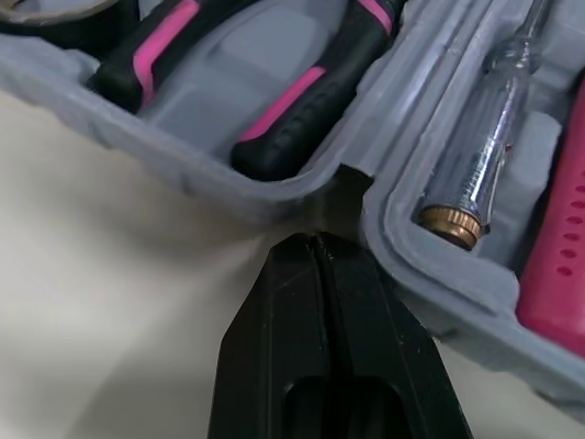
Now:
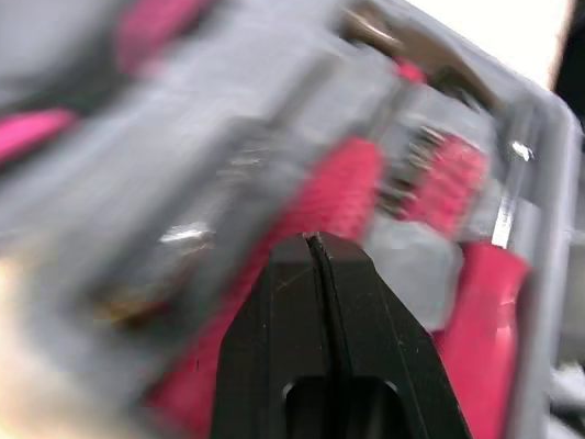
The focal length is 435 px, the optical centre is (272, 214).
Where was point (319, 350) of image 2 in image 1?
on the gripper
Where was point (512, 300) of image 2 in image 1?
out of view
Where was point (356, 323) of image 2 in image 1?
on the gripper
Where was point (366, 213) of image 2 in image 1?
out of view
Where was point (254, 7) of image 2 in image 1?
out of view
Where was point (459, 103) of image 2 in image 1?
out of view
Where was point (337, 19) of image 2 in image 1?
out of view
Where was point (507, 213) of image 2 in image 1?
out of view
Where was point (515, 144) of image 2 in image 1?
out of view
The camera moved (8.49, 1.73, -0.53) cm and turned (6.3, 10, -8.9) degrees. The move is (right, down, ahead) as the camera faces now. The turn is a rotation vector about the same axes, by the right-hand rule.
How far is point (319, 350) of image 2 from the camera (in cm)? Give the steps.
Same point in image 1: it moves with the camera, so can't triangulate
Depth ≈ 6.0 cm
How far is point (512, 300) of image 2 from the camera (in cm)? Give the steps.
Same point in image 1: out of view, so can't triangulate
Depth ≈ 12.1 cm
